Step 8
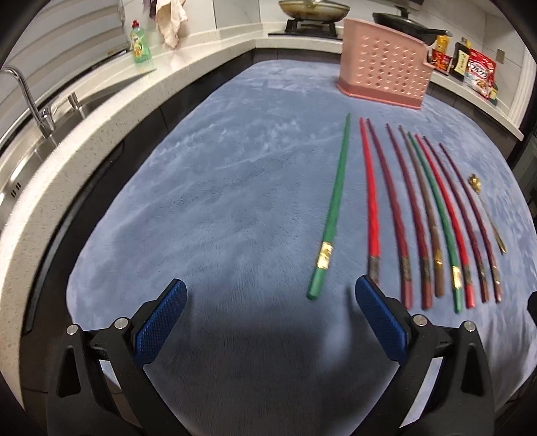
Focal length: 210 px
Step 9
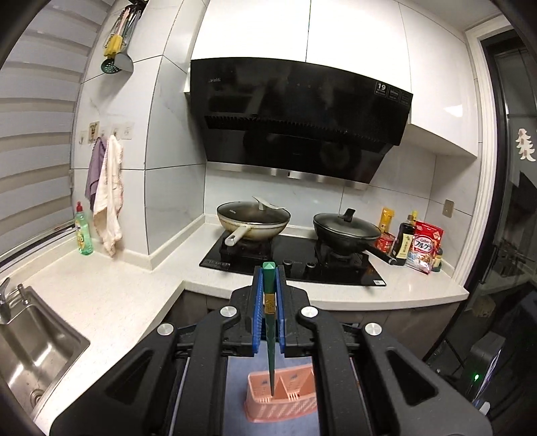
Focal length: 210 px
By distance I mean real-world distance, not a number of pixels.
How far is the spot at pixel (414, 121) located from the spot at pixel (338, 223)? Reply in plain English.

As the crow flies, the spot at pixel (414, 121) to the spot at pixel (338, 223) is 559 mm.

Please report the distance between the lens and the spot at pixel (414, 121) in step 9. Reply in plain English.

The spot at pixel (414, 121) in step 9 is at a depth of 618 mm.

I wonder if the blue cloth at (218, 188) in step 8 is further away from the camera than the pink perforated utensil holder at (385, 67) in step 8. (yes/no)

No.

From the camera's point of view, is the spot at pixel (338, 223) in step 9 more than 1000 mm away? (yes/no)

No.

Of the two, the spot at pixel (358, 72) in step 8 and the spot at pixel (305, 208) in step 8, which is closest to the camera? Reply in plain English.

Of the spot at pixel (358, 72) in step 8 and the spot at pixel (305, 208) in step 8, the shallower in depth is the spot at pixel (305, 208) in step 8.

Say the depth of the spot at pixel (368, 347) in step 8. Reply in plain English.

The depth of the spot at pixel (368, 347) in step 8 is 100 mm.

